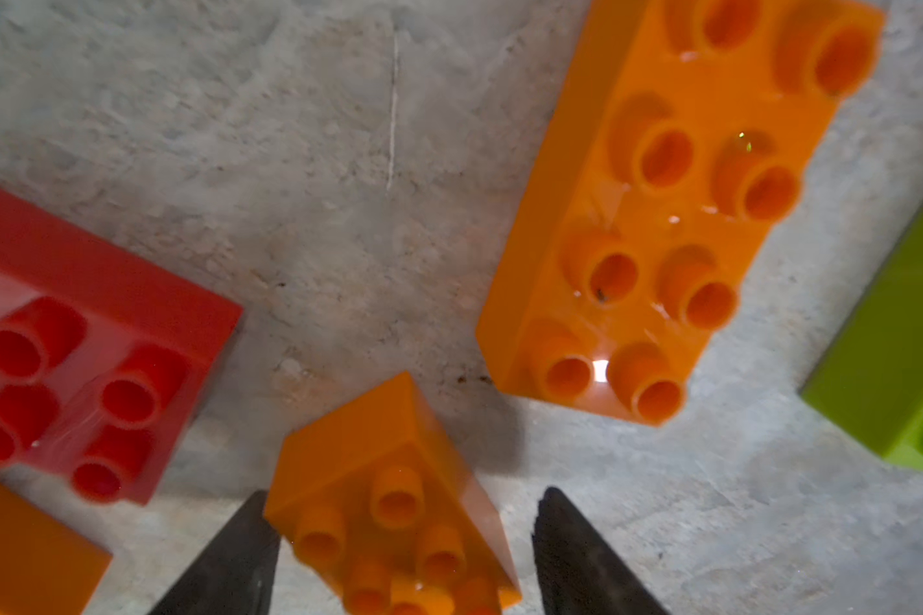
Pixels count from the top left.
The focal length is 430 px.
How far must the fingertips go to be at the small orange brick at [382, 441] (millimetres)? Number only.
29
